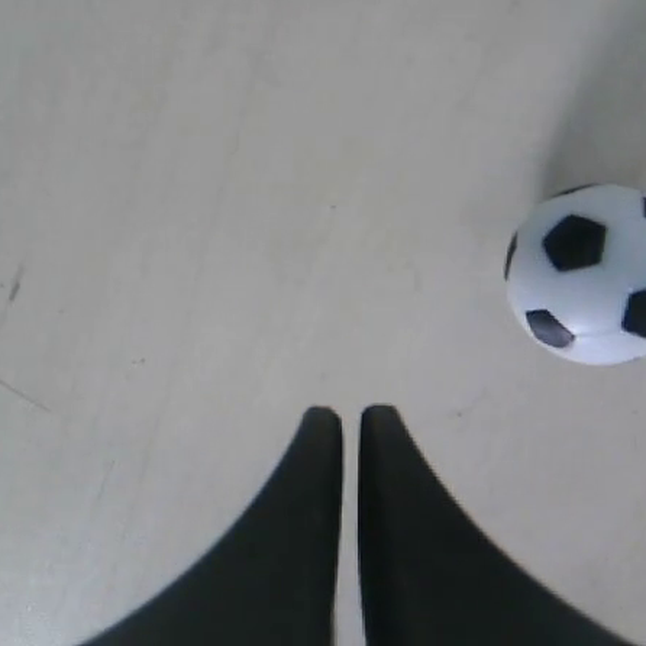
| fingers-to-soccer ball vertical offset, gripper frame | Up by 1.1 inches. |
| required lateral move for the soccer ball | Right. |
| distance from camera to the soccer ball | 5.0 inches. |
